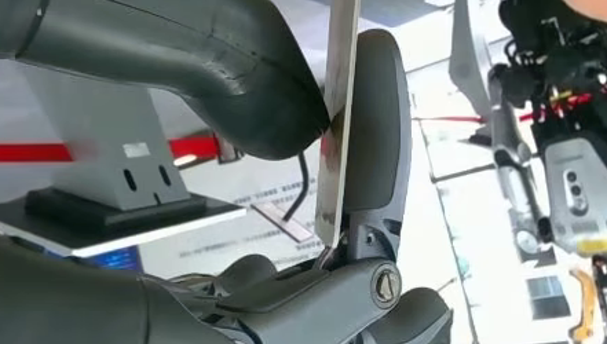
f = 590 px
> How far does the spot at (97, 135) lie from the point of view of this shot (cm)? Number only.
127.3
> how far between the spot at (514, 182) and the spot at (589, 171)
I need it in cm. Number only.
36.1
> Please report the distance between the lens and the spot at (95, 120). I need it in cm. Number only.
130.0
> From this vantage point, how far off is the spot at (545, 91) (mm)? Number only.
1865
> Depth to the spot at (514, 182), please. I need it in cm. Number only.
204.6
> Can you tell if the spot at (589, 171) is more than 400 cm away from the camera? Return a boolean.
false
